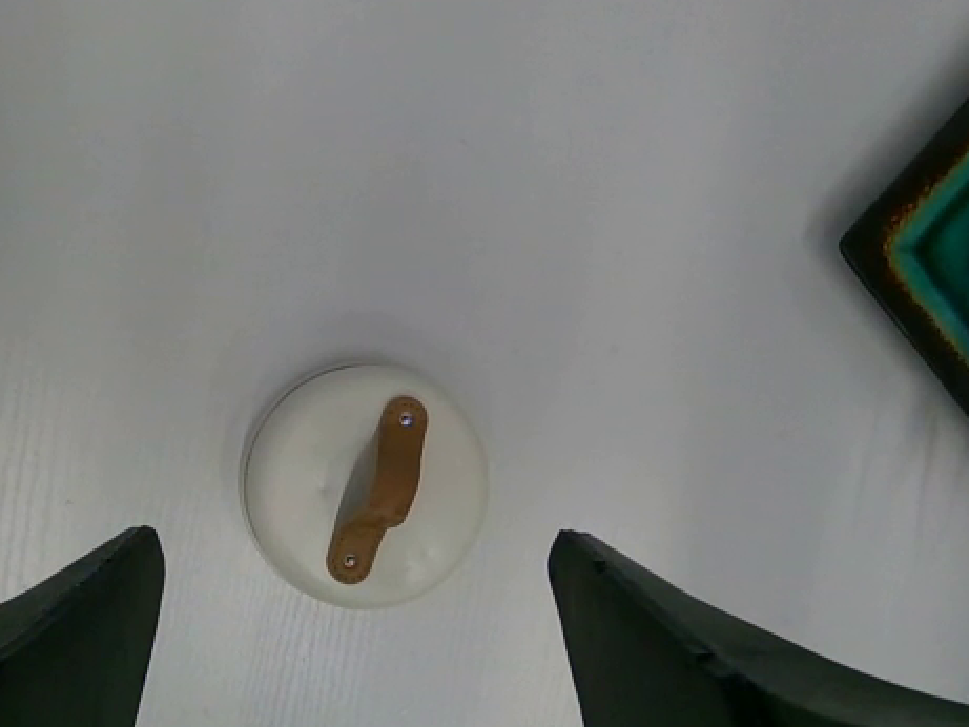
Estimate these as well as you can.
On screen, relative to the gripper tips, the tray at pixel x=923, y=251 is higher.
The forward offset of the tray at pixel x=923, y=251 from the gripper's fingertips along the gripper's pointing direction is 268 millimetres.
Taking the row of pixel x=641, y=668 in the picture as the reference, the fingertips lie above it.
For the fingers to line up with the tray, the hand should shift 284 millimetres to the right.
